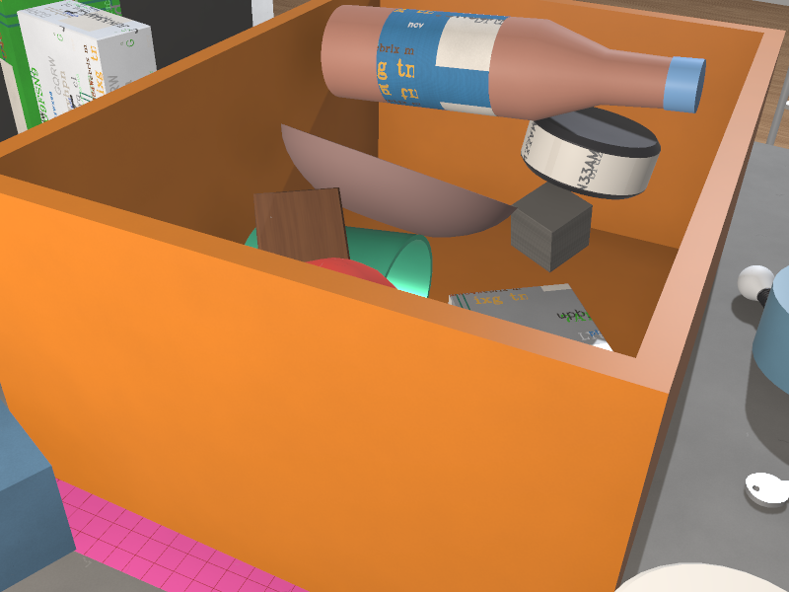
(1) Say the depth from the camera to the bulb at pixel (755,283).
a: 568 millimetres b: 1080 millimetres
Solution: a
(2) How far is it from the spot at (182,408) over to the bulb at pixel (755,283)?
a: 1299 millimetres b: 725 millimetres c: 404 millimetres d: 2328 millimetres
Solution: c
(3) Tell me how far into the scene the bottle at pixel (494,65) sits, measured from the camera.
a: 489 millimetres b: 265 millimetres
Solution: a
